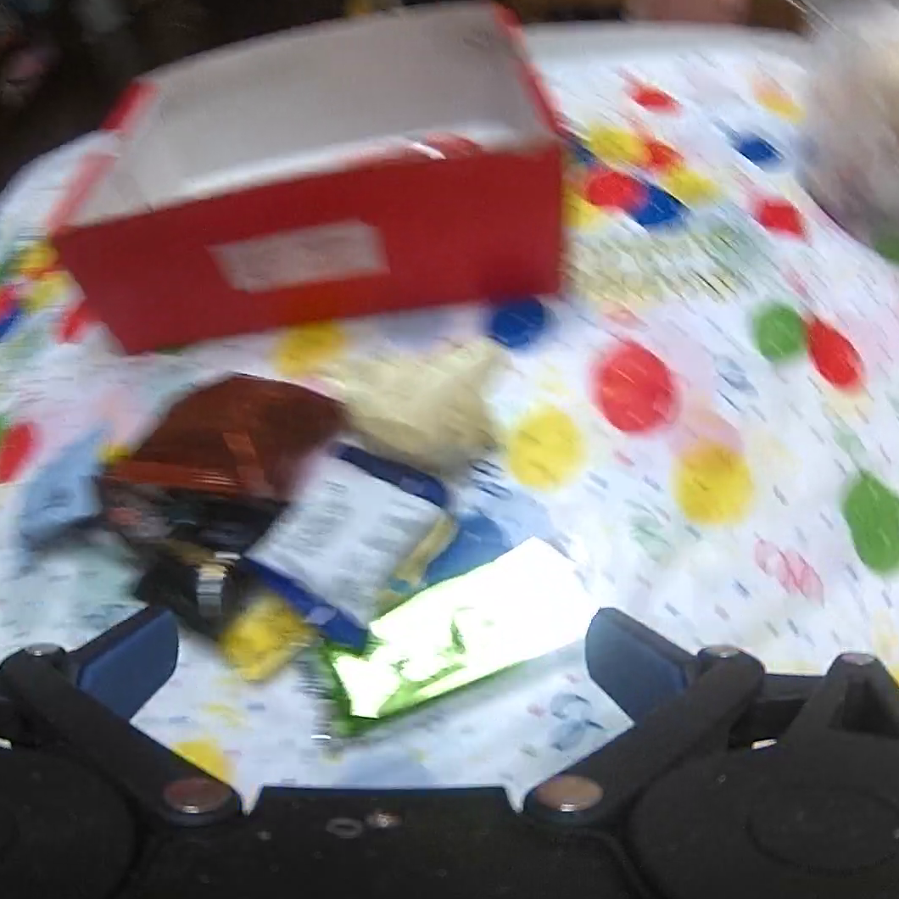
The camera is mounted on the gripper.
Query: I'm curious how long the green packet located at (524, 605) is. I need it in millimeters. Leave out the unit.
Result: 116
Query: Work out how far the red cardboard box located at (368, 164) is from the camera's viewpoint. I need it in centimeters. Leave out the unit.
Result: 26.1
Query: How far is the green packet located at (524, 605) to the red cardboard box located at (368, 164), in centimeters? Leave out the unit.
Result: 20.0
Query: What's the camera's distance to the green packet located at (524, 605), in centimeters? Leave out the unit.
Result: 23.9
